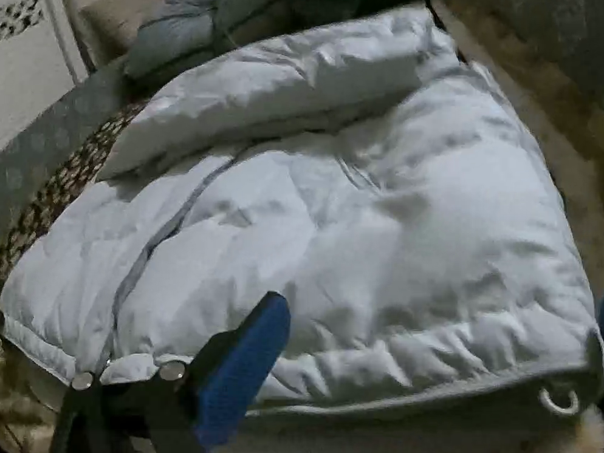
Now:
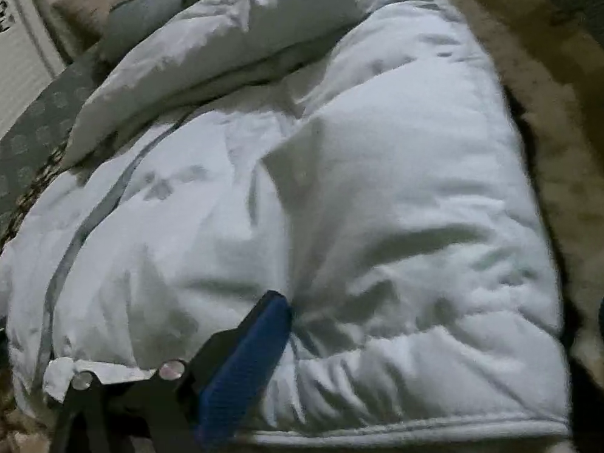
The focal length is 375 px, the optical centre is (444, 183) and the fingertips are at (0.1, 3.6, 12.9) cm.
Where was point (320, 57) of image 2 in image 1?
[377, 116]
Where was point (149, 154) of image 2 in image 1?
[214, 182]
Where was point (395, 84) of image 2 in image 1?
[472, 160]
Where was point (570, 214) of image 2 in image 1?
[591, 261]
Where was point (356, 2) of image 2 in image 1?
[415, 71]
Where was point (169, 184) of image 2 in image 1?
[247, 214]
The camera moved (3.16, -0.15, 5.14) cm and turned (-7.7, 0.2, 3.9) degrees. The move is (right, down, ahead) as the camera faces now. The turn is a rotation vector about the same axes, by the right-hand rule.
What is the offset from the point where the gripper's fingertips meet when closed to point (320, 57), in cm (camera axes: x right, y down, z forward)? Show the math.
In image 1: (377, 116)
Lens distortion: too large to triangulate
Depth ≈ 27.3 cm
Right of the camera ≈ -9.8 cm
Down from the camera ≈ -9.9 cm
Offset = (right, down, depth) - fingertips = (-9.8, -9.9, 27.3) - (0.1, 3.6, 12.9) = (-9.9, -13.5, 14.4) cm
If I closed now, would that point be between the fingertips? no
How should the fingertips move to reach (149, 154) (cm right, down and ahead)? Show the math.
In image 1: (214, 182)
Lens distortion: too large to triangulate
Depth ≈ 22.2 cm
Right of the camera ≈ -22.7 cm
Down from the camera ≈ -2.2 cm
Offset = (right, down, depth) - fingertips = (-22.7, -2.2, 22.2) - (0.1, 3.6, 12.9) = (-22.8, -5.8, 9.3) cm
If I closed now, would that point be between the fingertips? no
